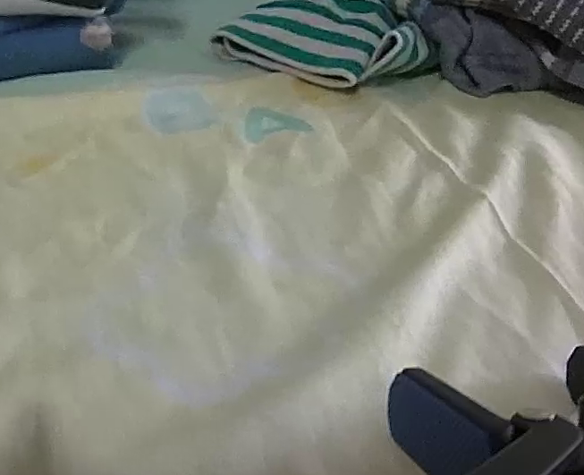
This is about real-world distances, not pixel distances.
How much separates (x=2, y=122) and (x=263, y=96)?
0.463 feet

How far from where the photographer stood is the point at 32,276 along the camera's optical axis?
226 mm

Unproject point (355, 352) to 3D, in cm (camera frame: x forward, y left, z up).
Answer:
(20.4, -2.0, -3.5)

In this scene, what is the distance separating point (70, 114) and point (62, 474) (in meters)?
0.222

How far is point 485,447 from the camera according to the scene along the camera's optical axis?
106mm

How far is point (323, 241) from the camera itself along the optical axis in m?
0.251

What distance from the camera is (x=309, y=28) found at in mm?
386

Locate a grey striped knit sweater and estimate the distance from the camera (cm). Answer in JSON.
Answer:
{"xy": [580, 1], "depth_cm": 33.9}

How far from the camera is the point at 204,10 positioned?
48.1 cm

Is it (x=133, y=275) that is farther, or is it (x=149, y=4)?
(x=149, y=4)

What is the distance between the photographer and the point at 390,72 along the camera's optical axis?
0.372m

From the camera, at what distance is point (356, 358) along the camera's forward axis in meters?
0.201

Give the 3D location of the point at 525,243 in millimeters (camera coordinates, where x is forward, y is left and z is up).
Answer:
(253, -92, -3)

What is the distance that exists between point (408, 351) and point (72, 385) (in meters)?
0.102

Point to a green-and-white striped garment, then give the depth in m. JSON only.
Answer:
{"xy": [321, 32], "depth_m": 0.381}

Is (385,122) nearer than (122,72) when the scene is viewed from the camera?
Yes

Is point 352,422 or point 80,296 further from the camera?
point 80,296

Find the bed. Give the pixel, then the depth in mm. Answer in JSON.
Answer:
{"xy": [159, 243], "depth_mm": 246}

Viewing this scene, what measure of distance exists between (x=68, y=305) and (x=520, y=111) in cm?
26.3

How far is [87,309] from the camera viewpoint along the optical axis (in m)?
0.215
